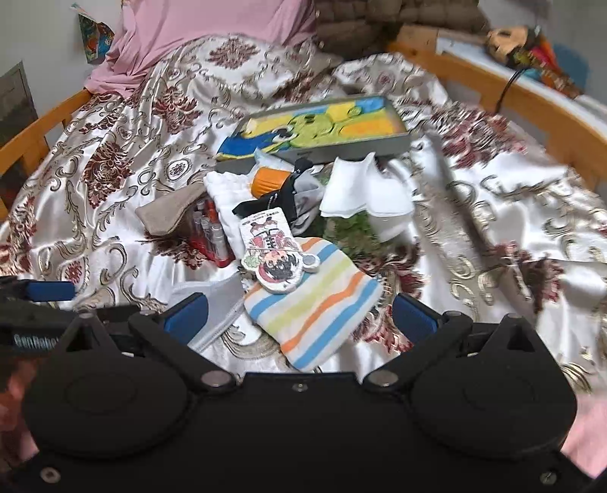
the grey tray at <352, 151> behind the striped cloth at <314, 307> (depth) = 23.0 cm
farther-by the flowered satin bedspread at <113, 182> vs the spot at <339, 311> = 21.3 cm
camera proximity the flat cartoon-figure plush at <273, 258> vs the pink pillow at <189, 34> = the flat cartoon-figure plush
